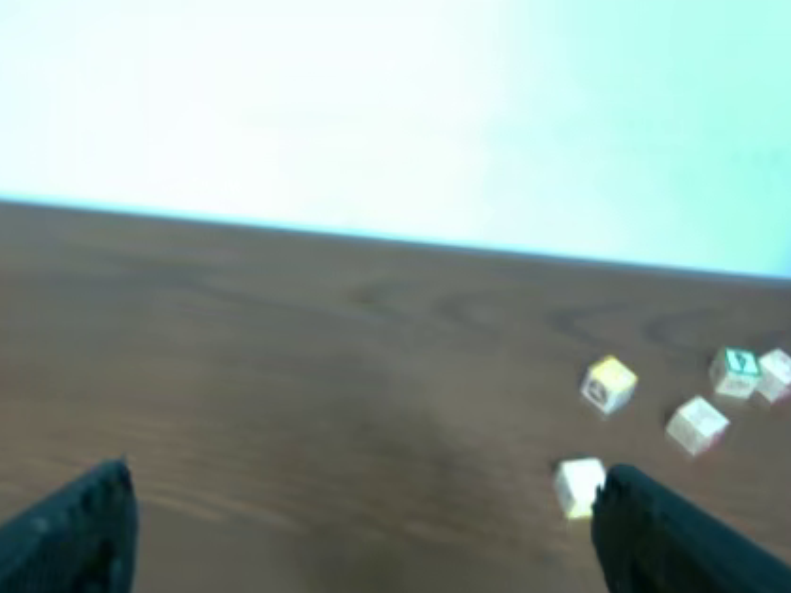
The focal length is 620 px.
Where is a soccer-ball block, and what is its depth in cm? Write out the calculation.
Location: (733, 369)
Opposite edges: (735, 348), (735, 397)
Apparent span = 397 - 348 = 49 px
Physical span ≈ 4.4 cm
Distance from the camera = focal length * physical span / apparent span = 620 * 4.4 / 49 = 55.7 cm
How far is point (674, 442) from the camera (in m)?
0.510
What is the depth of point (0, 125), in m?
0.665
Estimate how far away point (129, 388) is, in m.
0.537
